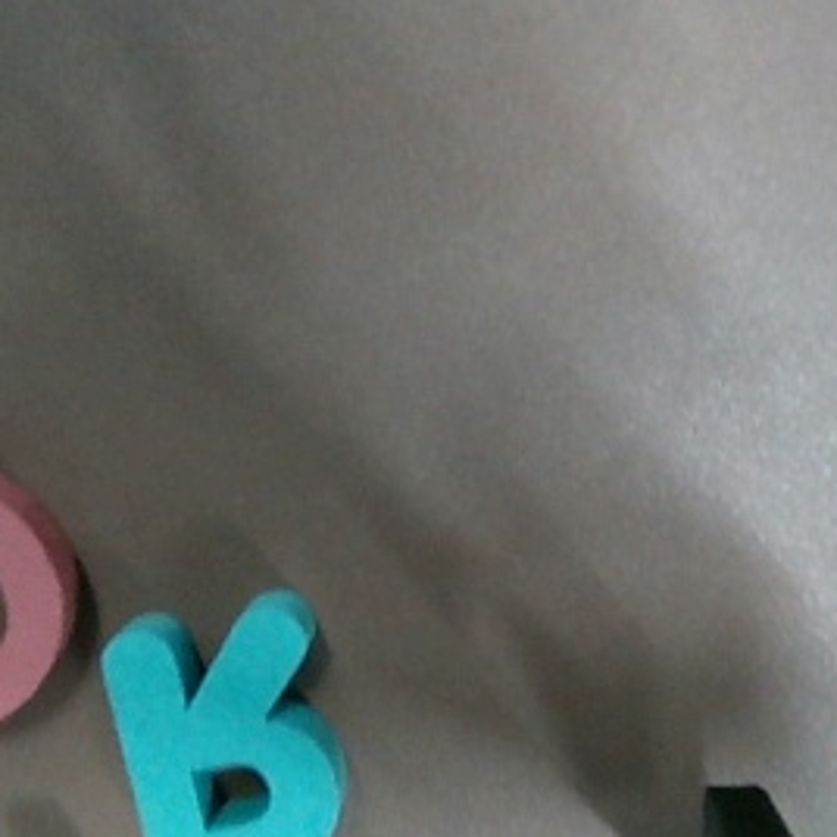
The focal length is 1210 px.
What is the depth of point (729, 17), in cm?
14.4
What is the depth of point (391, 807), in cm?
15.5
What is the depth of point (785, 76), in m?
0.144
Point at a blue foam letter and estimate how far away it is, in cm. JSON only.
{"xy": [192, 723], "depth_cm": 14.7}
